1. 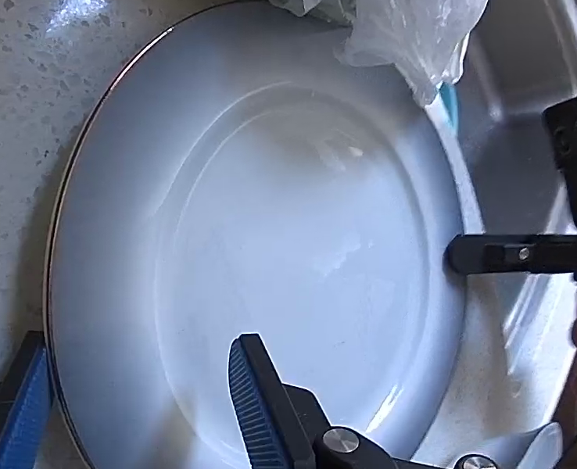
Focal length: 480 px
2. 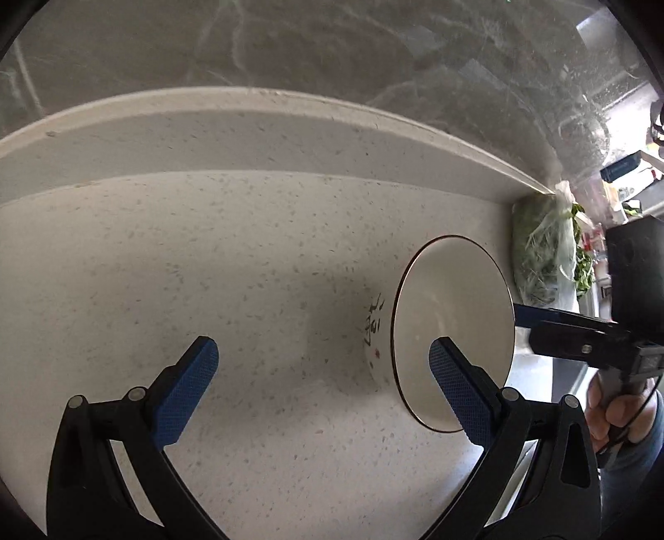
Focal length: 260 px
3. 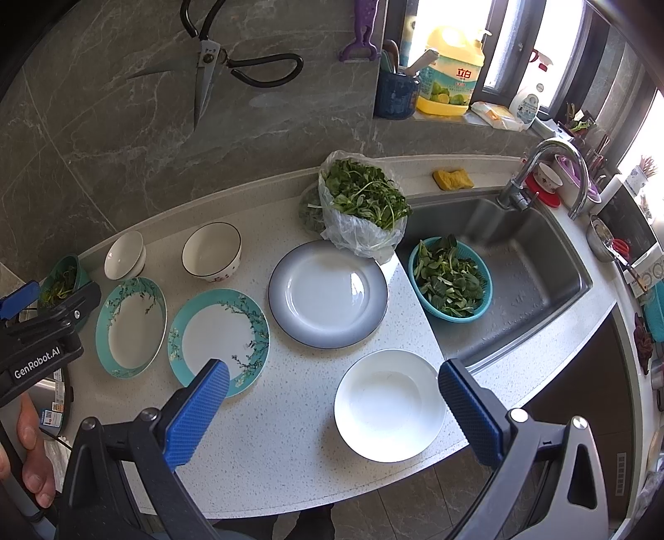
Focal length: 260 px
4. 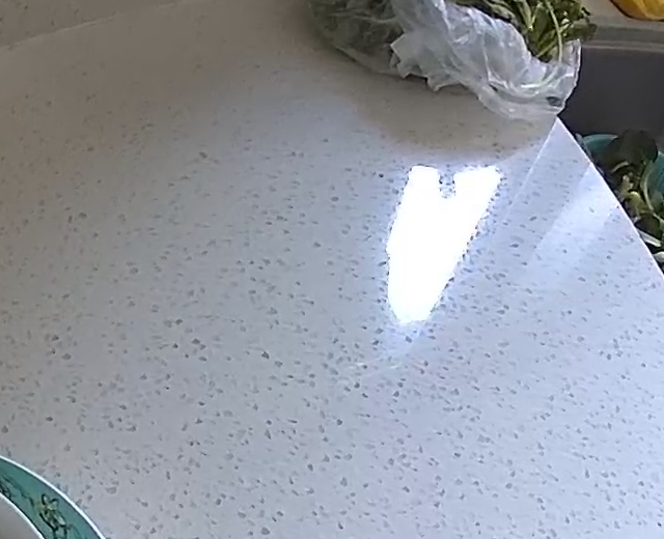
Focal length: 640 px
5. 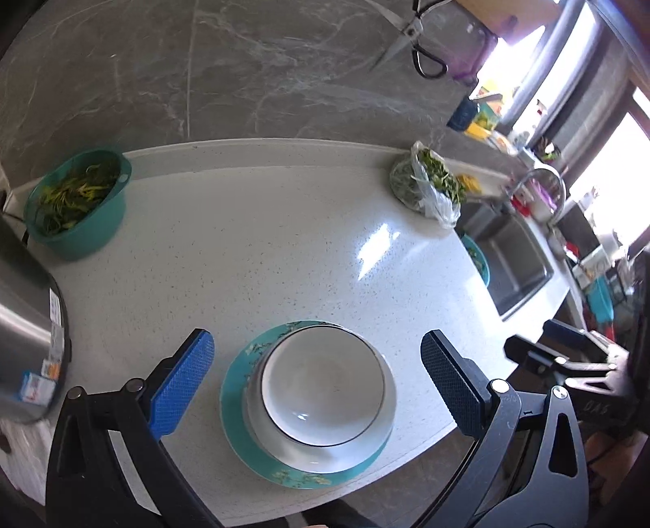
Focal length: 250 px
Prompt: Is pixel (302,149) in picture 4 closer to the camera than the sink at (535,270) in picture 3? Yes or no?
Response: Yes.

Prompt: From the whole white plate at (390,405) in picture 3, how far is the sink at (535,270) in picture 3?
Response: 79.0 cm.

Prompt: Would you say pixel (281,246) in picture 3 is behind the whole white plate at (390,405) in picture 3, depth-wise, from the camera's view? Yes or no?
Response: Yes.

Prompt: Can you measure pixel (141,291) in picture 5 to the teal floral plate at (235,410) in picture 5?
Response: 21.7 cm.

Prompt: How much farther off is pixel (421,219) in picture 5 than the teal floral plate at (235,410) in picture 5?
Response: 30.2 cm.

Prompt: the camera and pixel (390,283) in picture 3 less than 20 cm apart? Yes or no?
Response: No.

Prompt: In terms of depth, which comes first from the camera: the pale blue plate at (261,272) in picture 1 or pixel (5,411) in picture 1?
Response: Pixel (5,411) in picture 1.

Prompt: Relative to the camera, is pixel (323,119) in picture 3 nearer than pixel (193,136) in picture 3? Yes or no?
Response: No.

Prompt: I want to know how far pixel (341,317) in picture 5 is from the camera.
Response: 37.3 cm.

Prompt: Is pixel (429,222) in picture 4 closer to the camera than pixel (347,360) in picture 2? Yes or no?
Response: No.

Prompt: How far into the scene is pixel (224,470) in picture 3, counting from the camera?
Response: 29.7 cm.

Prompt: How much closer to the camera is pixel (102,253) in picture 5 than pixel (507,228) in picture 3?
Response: 40.6 cm.

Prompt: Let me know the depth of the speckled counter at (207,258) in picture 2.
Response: 14.4 cm.

